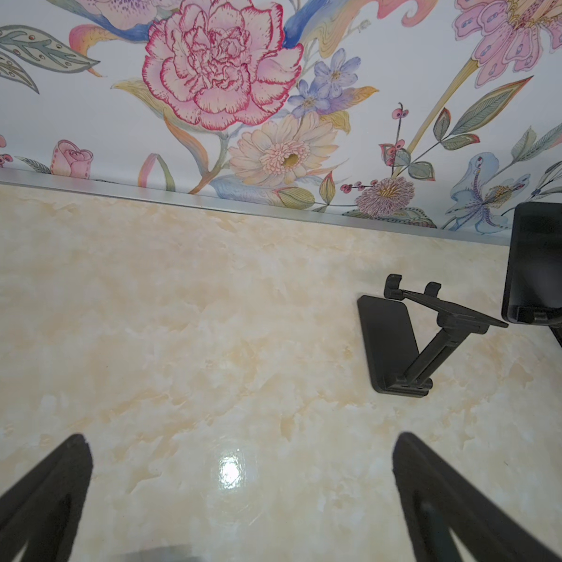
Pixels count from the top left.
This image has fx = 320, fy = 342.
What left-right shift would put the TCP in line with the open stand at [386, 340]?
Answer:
Approximately 6.9 inches right.
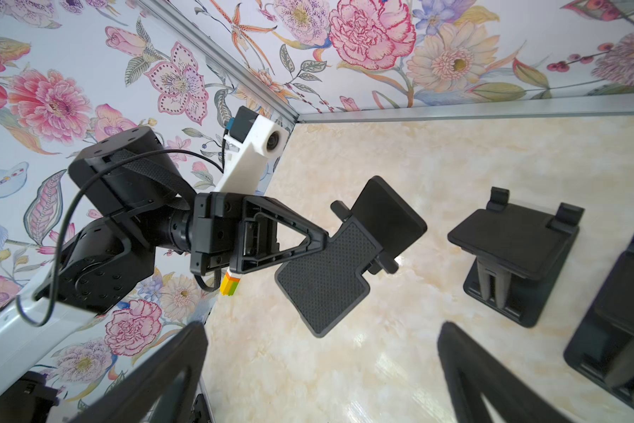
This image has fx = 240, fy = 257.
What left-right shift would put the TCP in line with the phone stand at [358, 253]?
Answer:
Approximately 1.1 inches right.
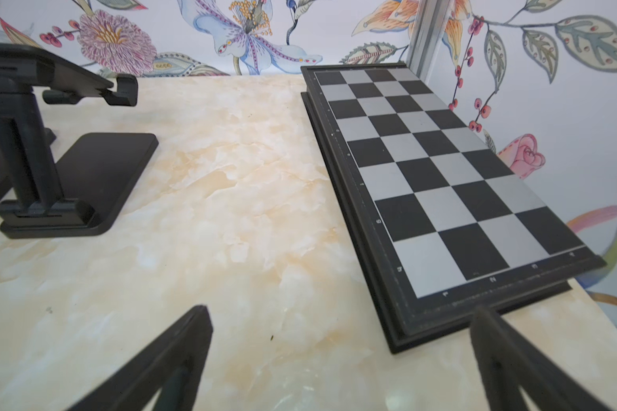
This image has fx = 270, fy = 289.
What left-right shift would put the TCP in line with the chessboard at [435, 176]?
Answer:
Approximately 3.2 inches right.
